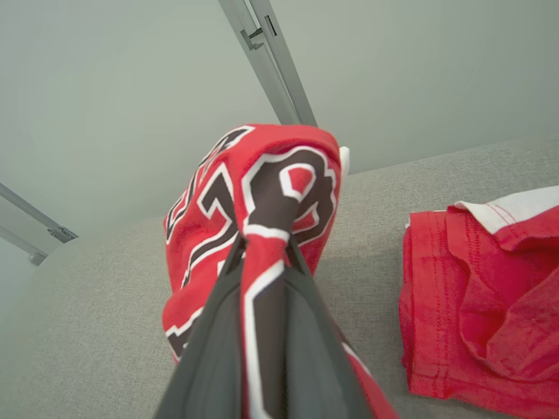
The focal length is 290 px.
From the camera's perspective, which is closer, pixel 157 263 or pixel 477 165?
pixel 477 165

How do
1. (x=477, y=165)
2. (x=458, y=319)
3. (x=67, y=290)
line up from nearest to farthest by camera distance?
(x=458, y=319)
(x=477, y=165)
(x=67, y=290)

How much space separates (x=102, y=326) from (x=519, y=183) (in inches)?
18.27

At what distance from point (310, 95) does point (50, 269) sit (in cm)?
62.6

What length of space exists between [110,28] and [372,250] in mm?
578

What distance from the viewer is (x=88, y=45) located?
1.654 ft

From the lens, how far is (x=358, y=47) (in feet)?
1.564

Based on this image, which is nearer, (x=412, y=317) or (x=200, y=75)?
(x=412, y=317)

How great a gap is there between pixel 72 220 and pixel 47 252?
0.464 ft

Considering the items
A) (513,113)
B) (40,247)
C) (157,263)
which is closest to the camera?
(157,263)

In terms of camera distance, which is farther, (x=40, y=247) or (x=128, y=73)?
(x=40, y=247)

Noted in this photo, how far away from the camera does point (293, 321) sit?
0.232 feet

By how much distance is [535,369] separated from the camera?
0.449 feet

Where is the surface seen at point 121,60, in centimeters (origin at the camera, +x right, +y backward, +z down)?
(-30.5, -52.1, -29.1)

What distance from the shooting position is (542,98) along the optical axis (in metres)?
0.496

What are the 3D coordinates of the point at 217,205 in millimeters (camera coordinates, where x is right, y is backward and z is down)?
(-24, -111, -2)

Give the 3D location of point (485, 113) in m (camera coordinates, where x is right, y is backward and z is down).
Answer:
(0.367, -0.529, -0.171)

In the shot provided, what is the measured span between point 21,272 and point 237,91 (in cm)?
89.2

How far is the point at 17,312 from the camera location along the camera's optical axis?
0.495 metres

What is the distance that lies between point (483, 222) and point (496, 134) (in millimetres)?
484

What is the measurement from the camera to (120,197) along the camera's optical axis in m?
0.806

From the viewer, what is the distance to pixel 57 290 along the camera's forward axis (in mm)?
463

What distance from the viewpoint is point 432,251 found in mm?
194
